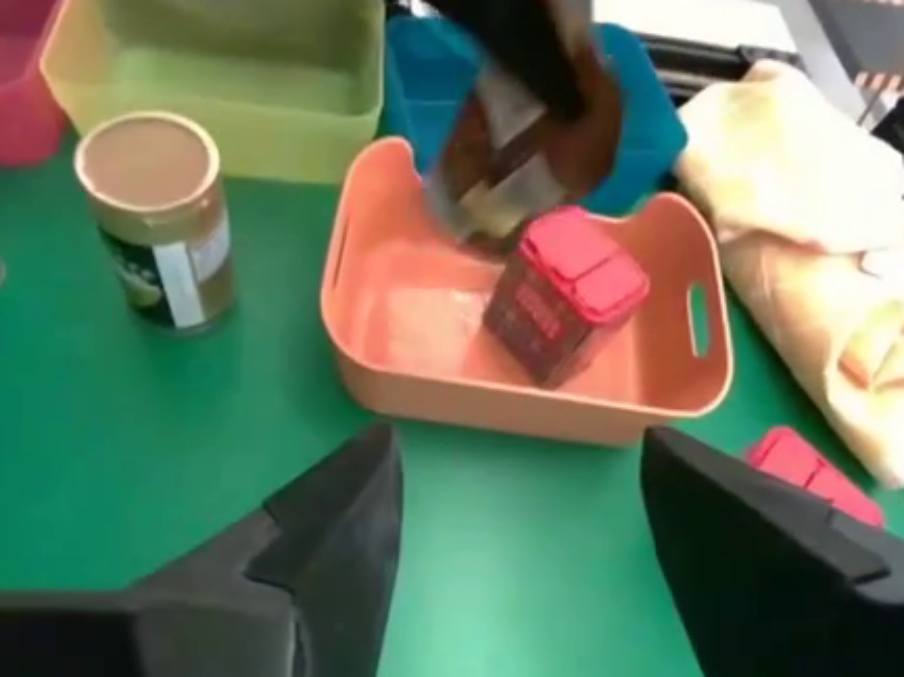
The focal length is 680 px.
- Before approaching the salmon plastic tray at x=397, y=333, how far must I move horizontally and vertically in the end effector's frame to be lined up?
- left: 52mm, down: 84mm
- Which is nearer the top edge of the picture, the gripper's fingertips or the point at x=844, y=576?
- the gripper's fingertips
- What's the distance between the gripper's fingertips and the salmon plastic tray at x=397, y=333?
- 295mm
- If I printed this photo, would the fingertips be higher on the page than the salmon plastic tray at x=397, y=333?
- no
